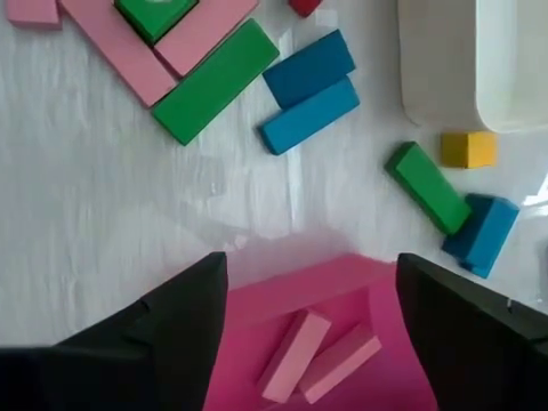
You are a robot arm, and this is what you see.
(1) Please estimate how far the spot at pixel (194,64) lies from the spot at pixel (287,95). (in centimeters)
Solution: 6.8
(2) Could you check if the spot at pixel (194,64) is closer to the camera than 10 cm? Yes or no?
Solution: No
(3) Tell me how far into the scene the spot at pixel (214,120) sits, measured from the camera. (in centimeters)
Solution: 26.0
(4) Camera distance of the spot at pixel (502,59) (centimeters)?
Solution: 32.5
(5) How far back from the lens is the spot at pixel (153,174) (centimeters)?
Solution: 25.4
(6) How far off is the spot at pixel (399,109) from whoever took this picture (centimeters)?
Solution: 30.4
